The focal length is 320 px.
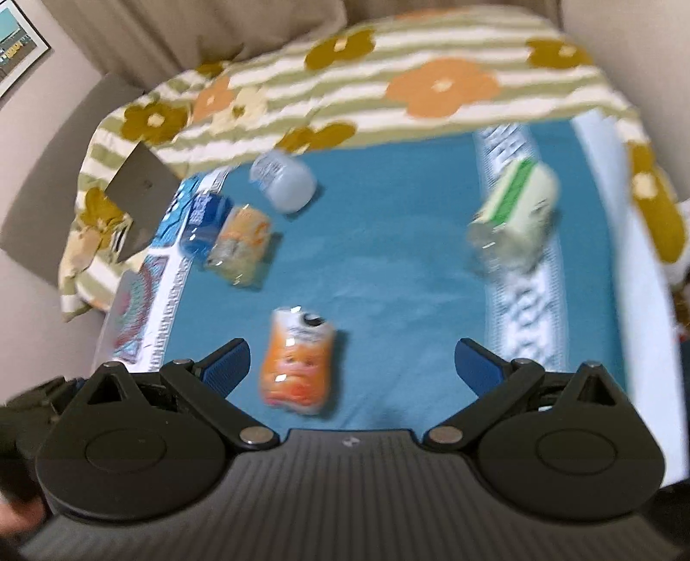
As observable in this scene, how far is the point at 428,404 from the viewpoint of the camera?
24.7 centimetres

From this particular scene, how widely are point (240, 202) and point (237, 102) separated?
80.2 cm

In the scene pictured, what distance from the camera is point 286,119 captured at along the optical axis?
854mm

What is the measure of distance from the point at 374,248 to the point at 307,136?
1.803 ft

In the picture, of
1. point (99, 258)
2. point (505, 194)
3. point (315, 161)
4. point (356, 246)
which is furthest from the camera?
point (99, 258)

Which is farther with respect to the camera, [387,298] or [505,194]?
[387,298]

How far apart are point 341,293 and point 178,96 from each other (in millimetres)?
1430

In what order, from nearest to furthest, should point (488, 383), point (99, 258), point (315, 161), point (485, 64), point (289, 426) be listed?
point (488, 383) < point (289, 426) < point (315, 161) < point (485, 64) < point (99, 258)

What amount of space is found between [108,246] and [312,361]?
1062mm

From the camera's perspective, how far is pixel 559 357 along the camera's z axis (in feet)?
0.731

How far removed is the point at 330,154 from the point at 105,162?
1.113 metres

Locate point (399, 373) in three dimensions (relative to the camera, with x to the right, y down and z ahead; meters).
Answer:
(0.043, 0.094, 0.269)

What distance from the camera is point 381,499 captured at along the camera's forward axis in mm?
41

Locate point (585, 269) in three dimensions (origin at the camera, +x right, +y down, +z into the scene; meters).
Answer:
(0.222, 0.004, 0.244)

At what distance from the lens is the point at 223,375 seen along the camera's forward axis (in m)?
0.104

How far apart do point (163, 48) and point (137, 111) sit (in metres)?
0.434

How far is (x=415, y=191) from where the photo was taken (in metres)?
0.351

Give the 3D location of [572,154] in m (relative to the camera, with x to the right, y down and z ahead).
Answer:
(0.265, -0.133, 0.300)

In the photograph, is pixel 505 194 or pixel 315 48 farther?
pixel 315 48

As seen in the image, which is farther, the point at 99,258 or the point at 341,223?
the point at 99,258

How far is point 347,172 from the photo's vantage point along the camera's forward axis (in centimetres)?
40.0

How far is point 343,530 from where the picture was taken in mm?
34

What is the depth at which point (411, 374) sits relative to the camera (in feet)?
0.869
